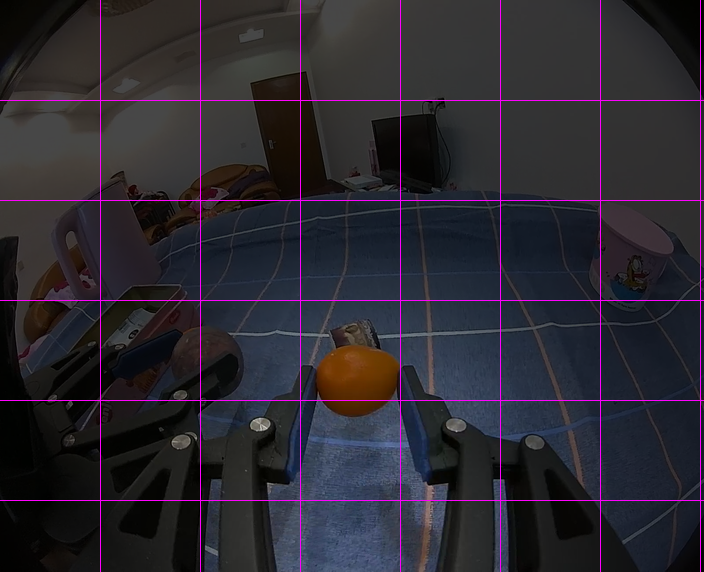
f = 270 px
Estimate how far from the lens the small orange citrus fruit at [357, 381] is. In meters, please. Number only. 0.11
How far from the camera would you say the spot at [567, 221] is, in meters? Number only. 0.24
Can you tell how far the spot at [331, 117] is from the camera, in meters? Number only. 2.99
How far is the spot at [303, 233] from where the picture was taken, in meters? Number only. 0.33
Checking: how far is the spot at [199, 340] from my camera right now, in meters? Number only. 0.14
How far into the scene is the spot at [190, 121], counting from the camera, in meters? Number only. 2.76
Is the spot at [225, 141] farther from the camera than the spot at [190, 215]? Yep.
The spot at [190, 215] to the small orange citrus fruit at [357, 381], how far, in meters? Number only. 3.39
